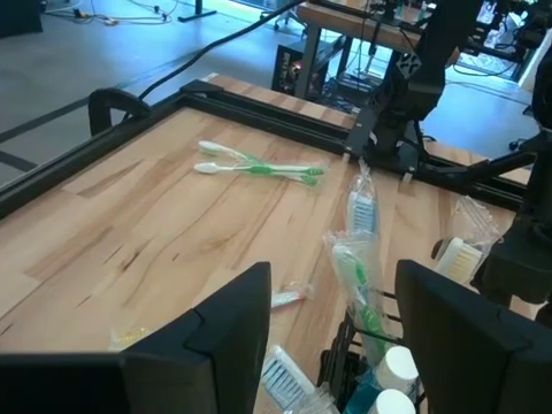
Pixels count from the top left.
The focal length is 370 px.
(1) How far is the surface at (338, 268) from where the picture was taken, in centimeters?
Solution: Approximately 19.0 cm
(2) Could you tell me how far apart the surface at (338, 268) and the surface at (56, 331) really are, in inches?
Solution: Approximately 10.3 in
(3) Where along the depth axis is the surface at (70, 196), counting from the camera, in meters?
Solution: Approximately 0.454 m
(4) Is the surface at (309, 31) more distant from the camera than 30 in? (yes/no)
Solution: Yes
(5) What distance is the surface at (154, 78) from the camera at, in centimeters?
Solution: Approximately 292.3 cm
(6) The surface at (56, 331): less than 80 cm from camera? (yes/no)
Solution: Yes
